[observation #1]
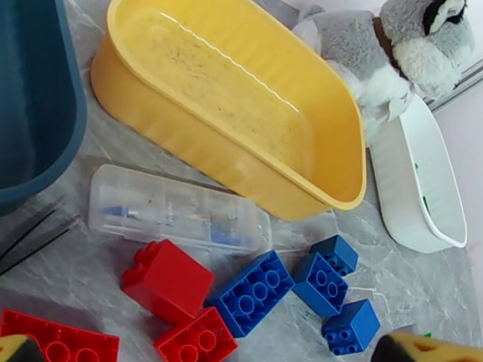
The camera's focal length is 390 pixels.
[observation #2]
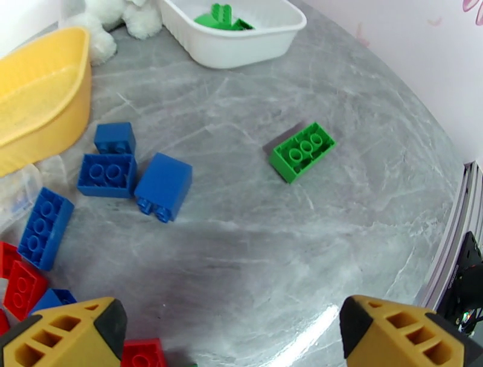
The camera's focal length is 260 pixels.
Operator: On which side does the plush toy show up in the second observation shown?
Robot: left
